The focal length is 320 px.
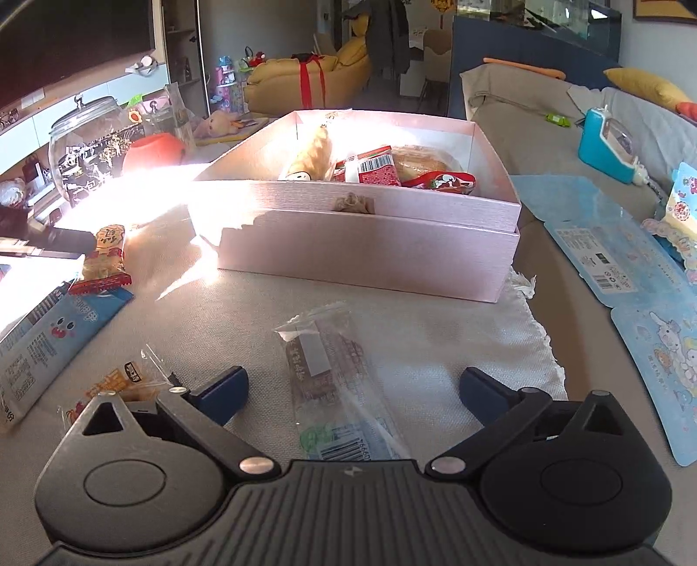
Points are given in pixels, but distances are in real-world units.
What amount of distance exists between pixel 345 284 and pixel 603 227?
495mm

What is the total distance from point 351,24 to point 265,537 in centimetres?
208.5

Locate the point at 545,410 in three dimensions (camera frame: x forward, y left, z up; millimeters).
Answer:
(70, -50, -31)

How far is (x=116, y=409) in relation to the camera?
0.063m

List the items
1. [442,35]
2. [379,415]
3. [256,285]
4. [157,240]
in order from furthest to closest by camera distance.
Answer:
[442,35], [157,240], [256,285], [379,415]

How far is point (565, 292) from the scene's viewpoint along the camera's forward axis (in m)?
0.344

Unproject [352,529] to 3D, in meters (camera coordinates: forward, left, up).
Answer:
(0.039, 0.000, -0.035)

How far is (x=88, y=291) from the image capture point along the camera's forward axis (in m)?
0.179

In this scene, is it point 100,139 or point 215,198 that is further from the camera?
point 100,139

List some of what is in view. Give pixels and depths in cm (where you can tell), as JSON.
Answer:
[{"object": "orange-and-red packet", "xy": [104, 257], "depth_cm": 19.2}, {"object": "orange pot", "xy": [152, 150], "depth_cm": 51.6}, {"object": "clear-wrapped brown snack bar", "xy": [322, 382]}, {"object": "red packet", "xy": [375, 170], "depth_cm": 24.9}, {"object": "glass jar", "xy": [82, 144]}, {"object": "small orange snack", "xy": [118, 382], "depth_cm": 12.7}]

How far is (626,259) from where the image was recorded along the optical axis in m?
0.354

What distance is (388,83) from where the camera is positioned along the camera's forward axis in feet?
10.404

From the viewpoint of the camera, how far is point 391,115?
29.8 cm

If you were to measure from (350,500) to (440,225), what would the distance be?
5.64 inches

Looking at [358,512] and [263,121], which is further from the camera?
[263,121]

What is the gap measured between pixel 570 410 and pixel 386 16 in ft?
6.100

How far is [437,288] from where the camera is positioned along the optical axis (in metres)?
0.189

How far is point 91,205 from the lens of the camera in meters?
0.327
